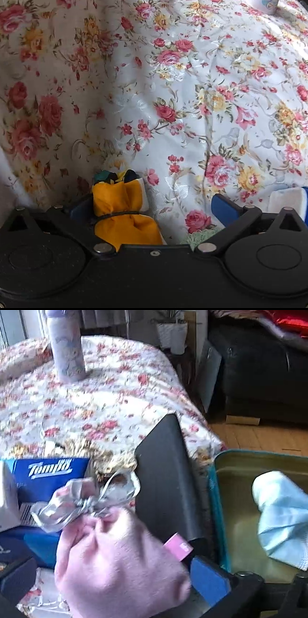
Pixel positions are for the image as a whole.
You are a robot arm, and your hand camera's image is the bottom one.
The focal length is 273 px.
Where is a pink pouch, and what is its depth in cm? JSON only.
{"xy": [116, 569], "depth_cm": 15.2}
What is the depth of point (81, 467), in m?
0.23
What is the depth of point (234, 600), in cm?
7.0
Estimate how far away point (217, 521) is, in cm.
21.9
